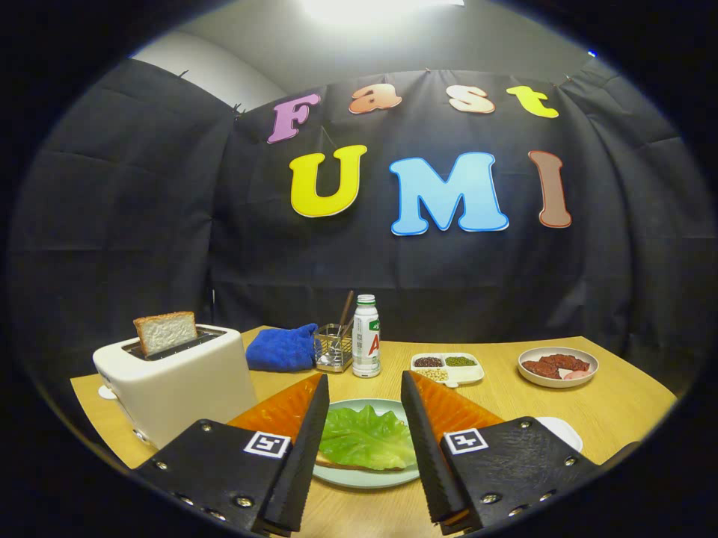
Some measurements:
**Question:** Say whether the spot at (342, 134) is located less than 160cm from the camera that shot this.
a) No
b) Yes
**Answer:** b) Yes

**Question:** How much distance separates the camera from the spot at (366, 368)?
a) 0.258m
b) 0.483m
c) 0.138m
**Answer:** b) 0.483m

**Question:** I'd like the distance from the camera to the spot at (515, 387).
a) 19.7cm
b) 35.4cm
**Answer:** b) 35.4cm

